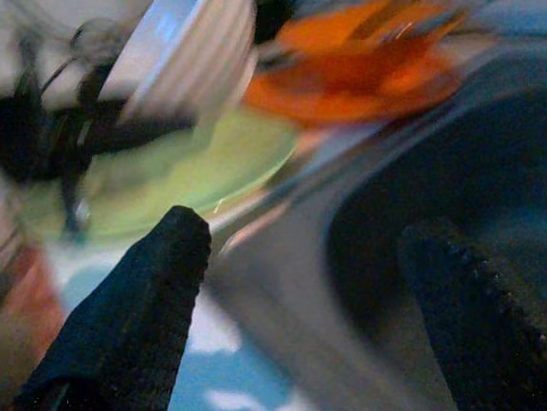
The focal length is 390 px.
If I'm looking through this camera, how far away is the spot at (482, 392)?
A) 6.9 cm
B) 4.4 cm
A) 6.9 cm
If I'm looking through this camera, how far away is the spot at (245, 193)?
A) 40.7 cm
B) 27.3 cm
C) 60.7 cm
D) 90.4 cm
B) 27.3 cm
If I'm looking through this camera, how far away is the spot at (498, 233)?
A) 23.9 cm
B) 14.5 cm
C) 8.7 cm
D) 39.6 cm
D) 39.6 cm
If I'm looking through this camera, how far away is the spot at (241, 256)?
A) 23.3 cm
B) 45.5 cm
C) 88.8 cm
A) 23.3 cm
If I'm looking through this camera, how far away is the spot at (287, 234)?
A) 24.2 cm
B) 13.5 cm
A) 24.2 cm
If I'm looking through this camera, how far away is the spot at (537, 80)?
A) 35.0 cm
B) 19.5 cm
A) 35.0 cm
